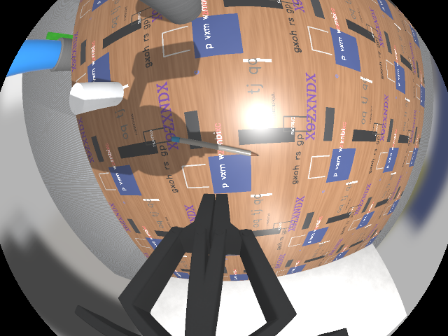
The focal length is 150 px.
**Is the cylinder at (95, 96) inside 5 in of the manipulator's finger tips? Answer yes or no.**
no

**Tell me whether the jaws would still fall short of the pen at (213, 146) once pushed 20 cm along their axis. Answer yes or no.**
no

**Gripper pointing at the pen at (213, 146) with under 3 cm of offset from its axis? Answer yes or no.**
yes

